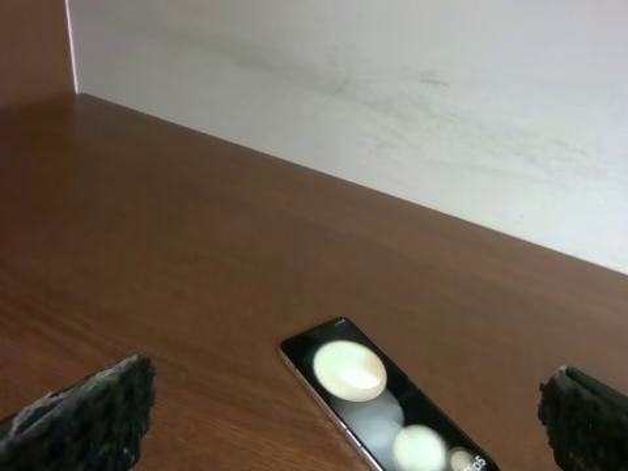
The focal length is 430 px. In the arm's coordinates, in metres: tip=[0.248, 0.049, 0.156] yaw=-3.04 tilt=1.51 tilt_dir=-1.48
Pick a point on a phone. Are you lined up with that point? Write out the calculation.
Phone: pixel (398, 429)
Where the gripper would land if lowered straight down: below the picture
Offset right in the picture ≈ 0.069 m
Offset up in the picture ≈ 0.117 m
Picture right, in the arm's axes = (cos(yaw), sin(yaw)) = (cos(-3.04), sin(-3.04)) = (-0.995, -0.101)
Picture up, in the arm's axes = (-sin(yaw), cos(yaw)) = (0.101, -0.995)
Move = offset right × picture right + offset up × picture up = 0.069 × (-0.995, -0.101) + 0.117 × (0.101, -0.995) = (-0.057, -0.123) m
New position = tip + move = (0.248, 0.049) + (-0.057, -0.123) = (0.191, -0.074) m
Length of the move = √((-0.057)² + (-0.123)²) = 0.136 m
Lined up (within 0.02 m)? 0.136 ≥ 0.02, so no
